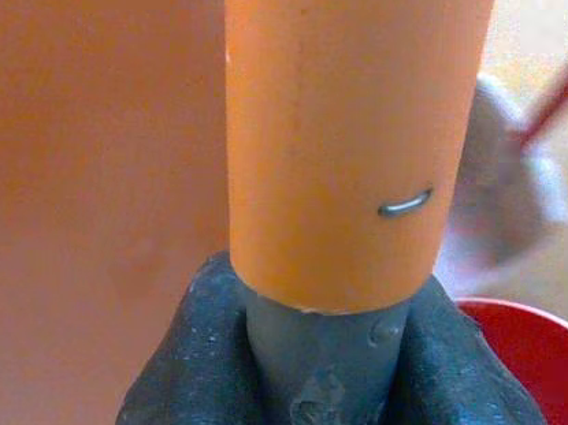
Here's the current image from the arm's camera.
Estimate the distance that separates the spot at (242,351) and the spot at (164,380). Use m. Round it. Tell me briefly.
Estimated: 0.01 metres.
The spot at (504,392) — depth? Use m. Round it. Tell me briefly.
Looks like 0.06 metres.
Estimate the distance from the camera to the spot at (242,351). Use m. Round it. Tell me briefly.
Depth: 0.07 metres.
For this image, determine the depth of the spot at (164,380). Use m. Round it. Tell me briefly.
I'd estimate 0.06 metres.
Would you say the spot at (411,187) lies more than 0.1 metres from where the camera is? True or false?
false
Guess how far the spot at (192,350) is from the lens. Use m. Round it. Tell me briefly.
Close to 0.06 metres.
How much distance separates the camera from the spot at (479,36)? Use m. Round it. Tell me briefly.
Estimated at 0.07 metres.
